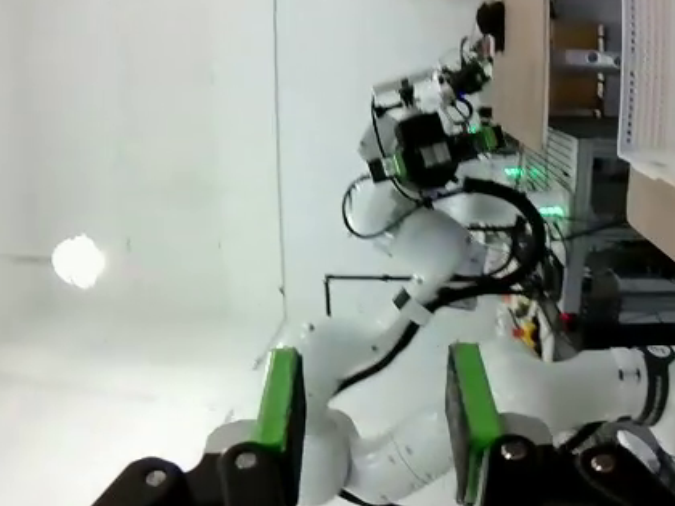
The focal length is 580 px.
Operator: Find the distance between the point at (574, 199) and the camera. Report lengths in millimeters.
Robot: About 1799 millimeters from the camera.
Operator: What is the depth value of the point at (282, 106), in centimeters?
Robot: About 432.8 centimeters.
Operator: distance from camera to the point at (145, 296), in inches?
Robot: Depth: 191.0 inches.
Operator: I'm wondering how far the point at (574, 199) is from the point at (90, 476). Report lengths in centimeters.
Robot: I'd say 278.2 centimeters.
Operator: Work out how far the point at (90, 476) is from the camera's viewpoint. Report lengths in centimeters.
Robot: Around 287.0 centimeters.
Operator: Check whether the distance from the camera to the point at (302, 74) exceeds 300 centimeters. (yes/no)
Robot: Yes.
